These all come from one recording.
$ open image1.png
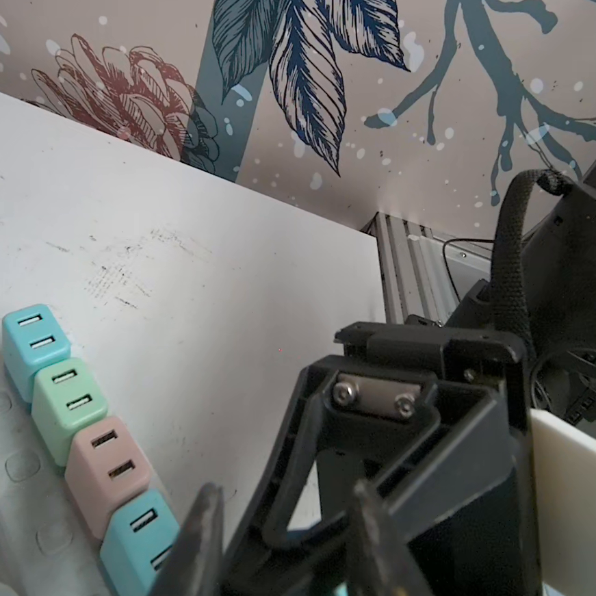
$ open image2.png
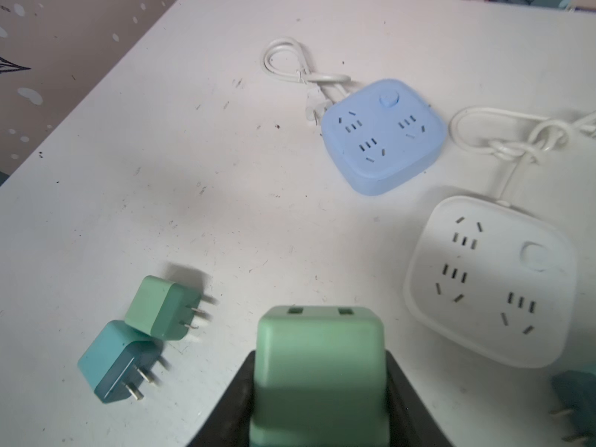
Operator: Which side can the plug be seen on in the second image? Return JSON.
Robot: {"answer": "left"}
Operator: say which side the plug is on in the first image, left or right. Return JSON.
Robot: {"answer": "left"}
